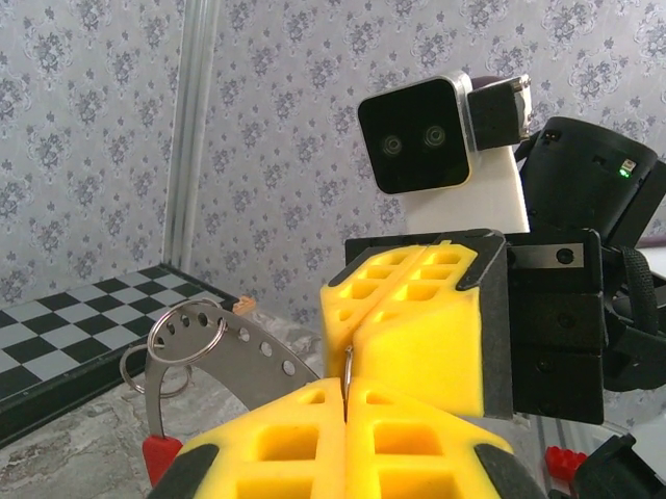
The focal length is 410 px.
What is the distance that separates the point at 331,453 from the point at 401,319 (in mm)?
47

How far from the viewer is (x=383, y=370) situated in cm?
9.9

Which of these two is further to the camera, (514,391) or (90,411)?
(90,411)

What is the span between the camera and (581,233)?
147 millimetres

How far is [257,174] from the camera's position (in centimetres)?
78.1

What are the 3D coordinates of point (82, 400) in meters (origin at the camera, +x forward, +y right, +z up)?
(0.452, -0.286, -0.169)

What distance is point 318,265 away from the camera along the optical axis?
2.555ft

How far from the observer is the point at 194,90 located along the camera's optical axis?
0.765m

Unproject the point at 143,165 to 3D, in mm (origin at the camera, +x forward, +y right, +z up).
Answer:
(743, -357, 154)

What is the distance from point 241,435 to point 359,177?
667mm

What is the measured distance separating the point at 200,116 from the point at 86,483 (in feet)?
2.063

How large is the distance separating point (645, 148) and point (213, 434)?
224mm

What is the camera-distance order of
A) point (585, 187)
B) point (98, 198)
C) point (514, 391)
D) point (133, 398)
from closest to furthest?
1. point (514, 391)
2. point (585, 187)
3. point (133, 398)
4. point (98, 198)

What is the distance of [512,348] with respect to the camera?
15.2cm

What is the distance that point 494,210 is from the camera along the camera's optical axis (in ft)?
0.548

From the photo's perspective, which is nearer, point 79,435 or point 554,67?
point 79,435

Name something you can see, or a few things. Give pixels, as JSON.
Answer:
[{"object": "keyring", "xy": [346, 369]}]

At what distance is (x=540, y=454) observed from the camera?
1.780 ft
